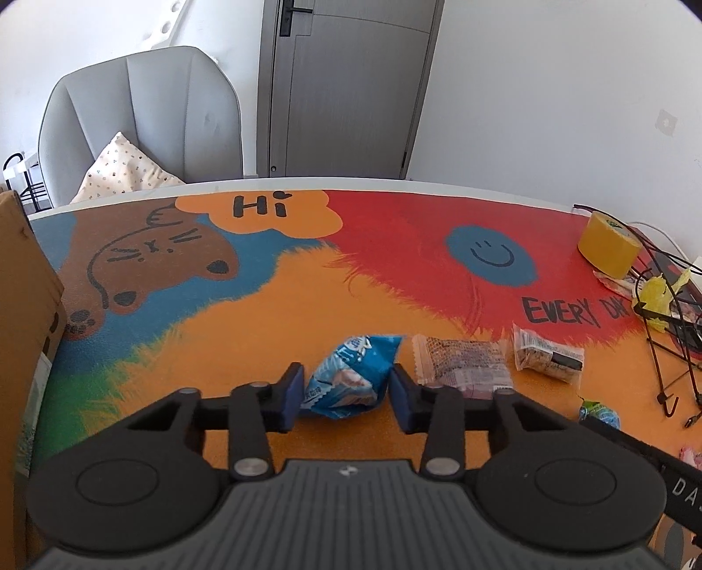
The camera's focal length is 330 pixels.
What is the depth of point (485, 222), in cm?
31.8
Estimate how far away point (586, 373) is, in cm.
18.7
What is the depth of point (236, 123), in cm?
61.3
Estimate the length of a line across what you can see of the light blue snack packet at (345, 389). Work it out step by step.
Physical span: about 3.8 cm
Endpoints: (337, 418), (362, 336)
Span in pixels = sqrt((362 - 337)^2 + (418 - 336)^2) = 86 px
